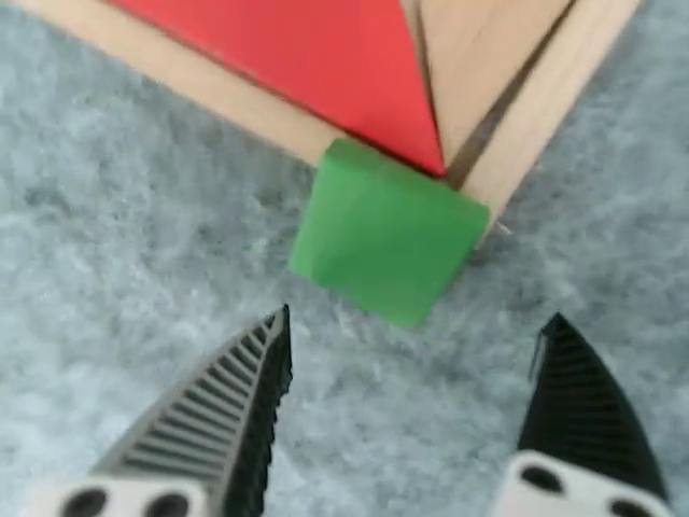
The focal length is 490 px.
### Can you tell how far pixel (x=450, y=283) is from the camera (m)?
0.115m

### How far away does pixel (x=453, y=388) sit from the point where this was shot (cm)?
12.5cm

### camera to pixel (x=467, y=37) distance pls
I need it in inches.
3.8in

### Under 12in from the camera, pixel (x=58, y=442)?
yep

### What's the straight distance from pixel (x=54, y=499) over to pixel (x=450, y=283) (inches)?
3.4in

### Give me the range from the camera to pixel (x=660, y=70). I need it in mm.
95mm

